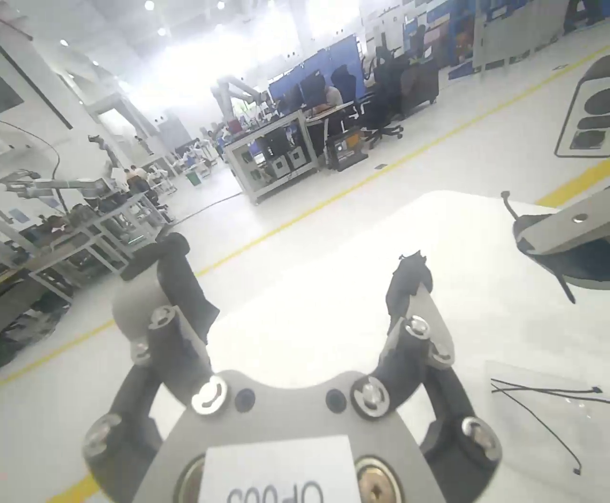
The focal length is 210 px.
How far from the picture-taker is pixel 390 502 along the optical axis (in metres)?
0.04

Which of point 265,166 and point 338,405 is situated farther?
point 265,166

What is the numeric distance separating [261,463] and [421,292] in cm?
8.6

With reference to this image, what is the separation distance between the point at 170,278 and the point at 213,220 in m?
3.74

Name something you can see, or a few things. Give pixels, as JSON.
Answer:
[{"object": "clear plastic sheet", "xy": [533, 376]}]

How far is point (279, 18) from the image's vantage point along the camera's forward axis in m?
4.85

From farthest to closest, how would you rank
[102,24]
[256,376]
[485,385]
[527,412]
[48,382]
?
[102,24] > [48,382] > [256,376] > [485,385] > [527,412]

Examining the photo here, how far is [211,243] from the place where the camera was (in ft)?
9.39

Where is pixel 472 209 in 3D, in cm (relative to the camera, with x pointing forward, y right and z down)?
(54.9, 46.1, -10.5)

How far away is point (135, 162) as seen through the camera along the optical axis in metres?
5.41

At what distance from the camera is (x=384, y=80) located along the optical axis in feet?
10.68

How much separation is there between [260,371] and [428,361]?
42.6 cm

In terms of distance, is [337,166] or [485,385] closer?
[485,385]

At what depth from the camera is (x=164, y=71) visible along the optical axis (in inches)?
208.50

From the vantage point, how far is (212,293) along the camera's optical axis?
2.00 meters

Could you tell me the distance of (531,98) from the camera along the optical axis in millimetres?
2408

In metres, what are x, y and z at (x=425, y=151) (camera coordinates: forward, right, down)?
(2.428, 1.506, -1.126)

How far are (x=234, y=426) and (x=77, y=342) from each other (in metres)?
3.27
